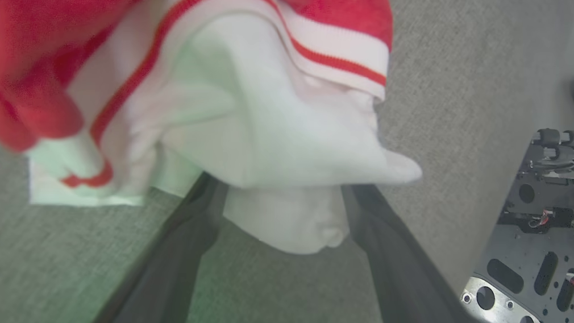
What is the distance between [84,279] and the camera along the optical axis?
0.258ft

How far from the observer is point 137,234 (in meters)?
0.084

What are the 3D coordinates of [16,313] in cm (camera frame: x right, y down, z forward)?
(-7.3, 4.1, 7.3)

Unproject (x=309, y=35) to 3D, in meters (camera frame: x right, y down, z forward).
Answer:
(0.007, -0.041, 0.089)

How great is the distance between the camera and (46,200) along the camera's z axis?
0.249ft

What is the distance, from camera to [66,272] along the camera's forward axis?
0.077 metres

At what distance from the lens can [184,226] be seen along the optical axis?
0.071 metres

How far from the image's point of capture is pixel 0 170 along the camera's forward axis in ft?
0.240

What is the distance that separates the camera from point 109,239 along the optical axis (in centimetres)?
8.1

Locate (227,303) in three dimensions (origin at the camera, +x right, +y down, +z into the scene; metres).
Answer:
(-0.020, 0.047, 0.094)

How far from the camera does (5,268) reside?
73 mm

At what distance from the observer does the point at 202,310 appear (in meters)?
0.092
